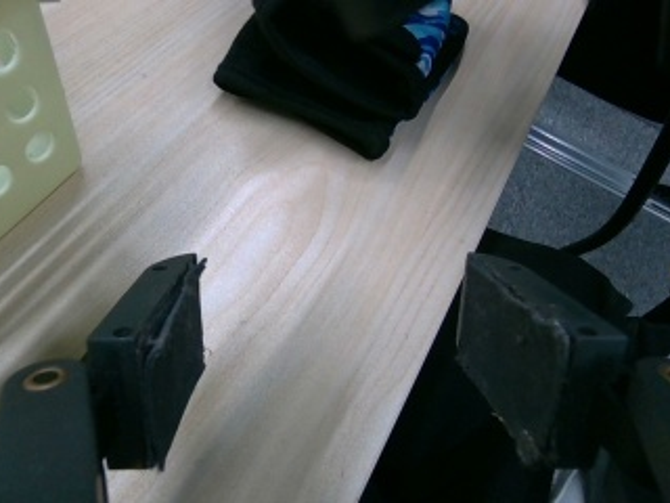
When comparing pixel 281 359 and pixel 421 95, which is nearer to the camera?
pixel 281 359

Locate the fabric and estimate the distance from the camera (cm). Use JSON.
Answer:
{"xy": [344, 72], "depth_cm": 16.5}

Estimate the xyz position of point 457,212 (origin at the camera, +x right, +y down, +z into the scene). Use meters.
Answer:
(0.045, -0.014, 0.172)

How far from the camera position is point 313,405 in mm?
125

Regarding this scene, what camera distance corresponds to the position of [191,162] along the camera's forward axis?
0.154 meters

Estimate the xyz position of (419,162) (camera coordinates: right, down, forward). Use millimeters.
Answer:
(32, -35, 180)

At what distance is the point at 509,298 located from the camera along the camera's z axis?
8.3 cm

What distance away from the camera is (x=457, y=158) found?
0.609 ft

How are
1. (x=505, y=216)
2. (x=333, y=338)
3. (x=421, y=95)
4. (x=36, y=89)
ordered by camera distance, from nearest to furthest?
(x=36, y=89), (x=333, y=338), (x=421, y=95), (x=505, y=216)

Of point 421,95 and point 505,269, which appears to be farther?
point 421,95

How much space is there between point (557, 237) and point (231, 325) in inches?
44.50

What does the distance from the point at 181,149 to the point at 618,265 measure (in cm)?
120.4

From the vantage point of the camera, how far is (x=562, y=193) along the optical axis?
1.192m

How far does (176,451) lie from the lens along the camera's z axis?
0.111m

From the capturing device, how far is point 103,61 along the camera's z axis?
16.6 cm

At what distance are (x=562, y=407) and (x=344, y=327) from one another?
0.245ft

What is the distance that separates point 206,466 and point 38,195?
0.091 metres

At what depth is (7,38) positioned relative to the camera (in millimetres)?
90
